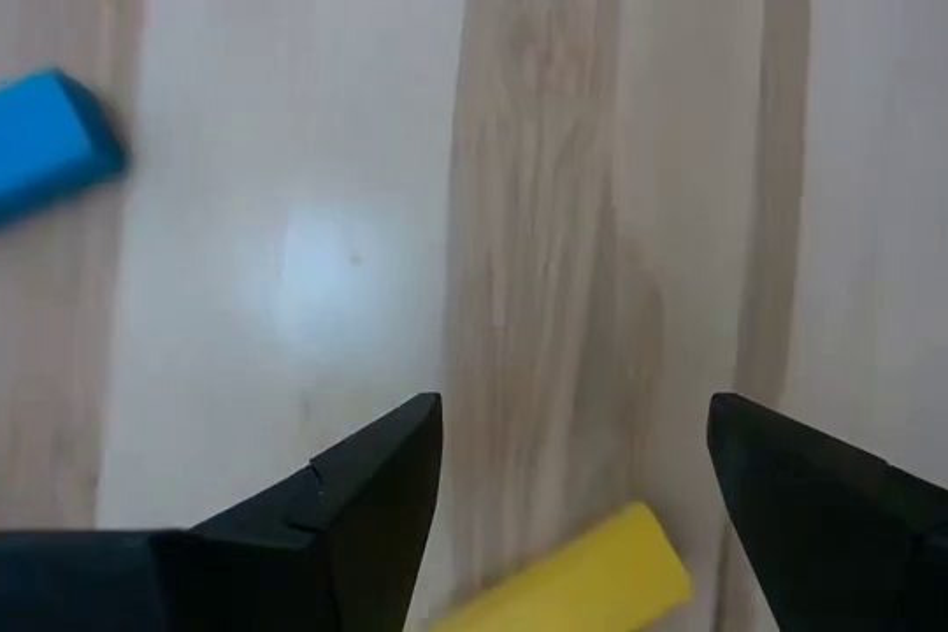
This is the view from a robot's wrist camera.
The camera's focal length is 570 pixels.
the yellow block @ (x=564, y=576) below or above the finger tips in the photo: below
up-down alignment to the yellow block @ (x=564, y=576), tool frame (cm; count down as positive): 6.2
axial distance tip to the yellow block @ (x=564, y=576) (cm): 2.4
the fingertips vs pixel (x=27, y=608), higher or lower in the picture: higher
